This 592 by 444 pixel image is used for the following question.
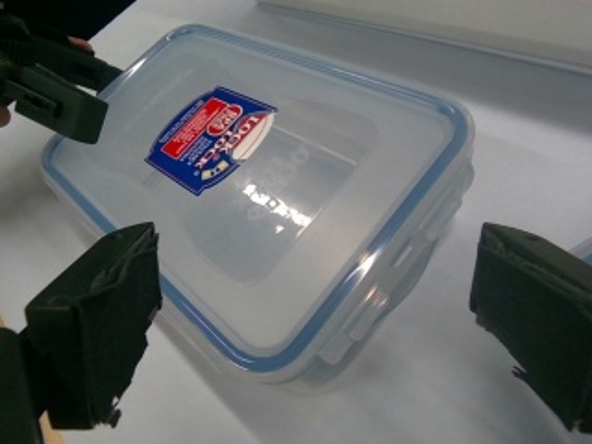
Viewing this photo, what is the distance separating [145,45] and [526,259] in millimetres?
397

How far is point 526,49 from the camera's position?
0.229m

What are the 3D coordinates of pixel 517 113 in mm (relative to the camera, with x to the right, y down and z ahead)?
(119, -58, 220)

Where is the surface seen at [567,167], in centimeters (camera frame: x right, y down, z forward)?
(13.0, -2.6, 19.7)

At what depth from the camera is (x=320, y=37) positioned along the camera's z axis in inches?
11.95

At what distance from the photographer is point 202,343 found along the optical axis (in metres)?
0.129

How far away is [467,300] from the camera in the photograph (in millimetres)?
178

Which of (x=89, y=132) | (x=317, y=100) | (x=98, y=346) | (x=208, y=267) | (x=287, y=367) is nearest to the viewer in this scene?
(x=98, y=346)

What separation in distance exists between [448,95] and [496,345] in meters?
0.146

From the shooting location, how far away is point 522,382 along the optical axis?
6.17 inches

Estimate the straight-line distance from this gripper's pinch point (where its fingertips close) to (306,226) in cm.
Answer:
2.6

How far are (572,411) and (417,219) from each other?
72 millimetres

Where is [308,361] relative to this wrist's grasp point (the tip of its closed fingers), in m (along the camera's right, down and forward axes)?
(-0.001, 0.035, 0.007)

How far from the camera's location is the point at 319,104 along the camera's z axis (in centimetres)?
16.5

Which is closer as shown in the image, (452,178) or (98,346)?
(98,346)

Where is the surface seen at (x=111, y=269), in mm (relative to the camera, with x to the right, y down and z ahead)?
(-34, 9, 73)

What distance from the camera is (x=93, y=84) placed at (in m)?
0.254

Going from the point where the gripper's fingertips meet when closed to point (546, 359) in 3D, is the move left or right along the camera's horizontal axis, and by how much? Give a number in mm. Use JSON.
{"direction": "right", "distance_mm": 41}

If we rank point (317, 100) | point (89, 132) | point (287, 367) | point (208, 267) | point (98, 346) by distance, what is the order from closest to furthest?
point (98, 346) → point (287, 367) → point (208, 267) → point (317, 100) → point (89, 132)

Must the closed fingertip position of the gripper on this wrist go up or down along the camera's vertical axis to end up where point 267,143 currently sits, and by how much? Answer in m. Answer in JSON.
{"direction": "up", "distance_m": 0.038}

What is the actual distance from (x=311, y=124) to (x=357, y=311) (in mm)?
76

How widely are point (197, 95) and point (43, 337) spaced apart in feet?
0.506

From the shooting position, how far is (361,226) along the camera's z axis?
5.24 inches

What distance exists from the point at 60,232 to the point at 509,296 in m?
0.287

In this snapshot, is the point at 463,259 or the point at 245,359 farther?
the point at 463,259

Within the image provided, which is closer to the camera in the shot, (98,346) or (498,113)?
(98,346)

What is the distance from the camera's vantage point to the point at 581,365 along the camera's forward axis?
2.63 inches
